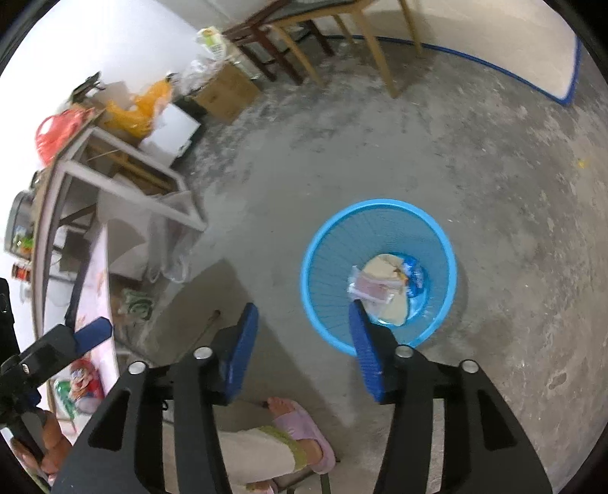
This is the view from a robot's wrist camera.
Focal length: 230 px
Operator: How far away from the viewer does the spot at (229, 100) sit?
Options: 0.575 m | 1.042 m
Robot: 1.042 m
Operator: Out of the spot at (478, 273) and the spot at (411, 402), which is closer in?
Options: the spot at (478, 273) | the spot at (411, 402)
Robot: the spot at (411, 402)
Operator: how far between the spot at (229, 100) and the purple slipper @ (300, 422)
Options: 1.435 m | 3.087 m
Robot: 1.435 m
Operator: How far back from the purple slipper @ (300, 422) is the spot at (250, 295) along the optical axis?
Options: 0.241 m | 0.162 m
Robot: 0.241 m
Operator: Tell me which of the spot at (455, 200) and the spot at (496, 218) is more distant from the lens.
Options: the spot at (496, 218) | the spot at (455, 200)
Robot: the spot at (455, 200)
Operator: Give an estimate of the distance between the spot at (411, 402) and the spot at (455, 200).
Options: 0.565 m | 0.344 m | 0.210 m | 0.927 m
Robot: 0.565 m
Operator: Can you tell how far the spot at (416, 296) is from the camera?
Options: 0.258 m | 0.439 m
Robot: 0.439 m
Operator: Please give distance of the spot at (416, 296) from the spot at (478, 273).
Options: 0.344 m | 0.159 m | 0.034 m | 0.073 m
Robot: 0.159 m
